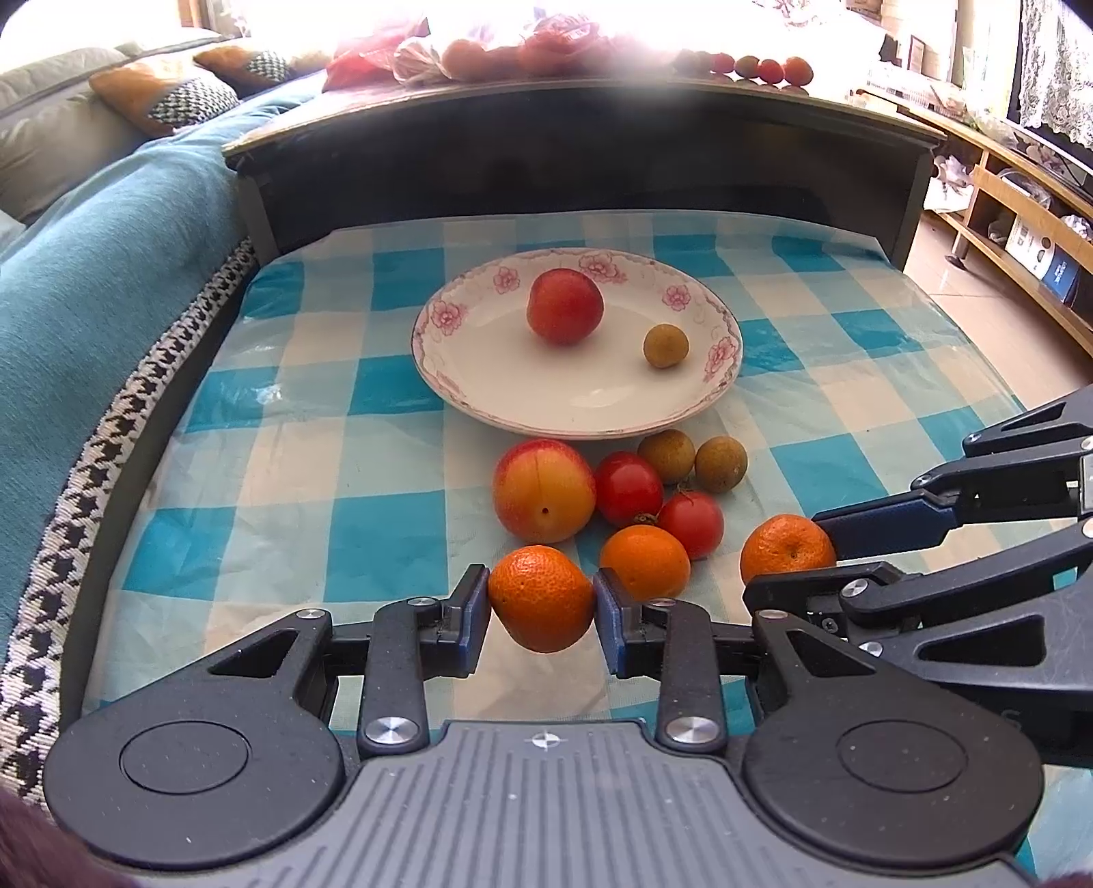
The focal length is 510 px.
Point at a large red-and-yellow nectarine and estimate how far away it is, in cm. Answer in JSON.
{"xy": [543, 491], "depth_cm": 20.2}
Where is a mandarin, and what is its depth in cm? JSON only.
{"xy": [540, 596], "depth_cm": 13.5}
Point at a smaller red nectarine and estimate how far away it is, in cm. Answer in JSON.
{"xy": [563, 307], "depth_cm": 28.6}
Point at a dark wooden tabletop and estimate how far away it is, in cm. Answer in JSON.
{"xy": [587, 122], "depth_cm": 32.1}
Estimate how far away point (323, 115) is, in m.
0.278
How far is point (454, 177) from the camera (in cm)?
34.2
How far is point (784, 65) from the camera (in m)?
0.376
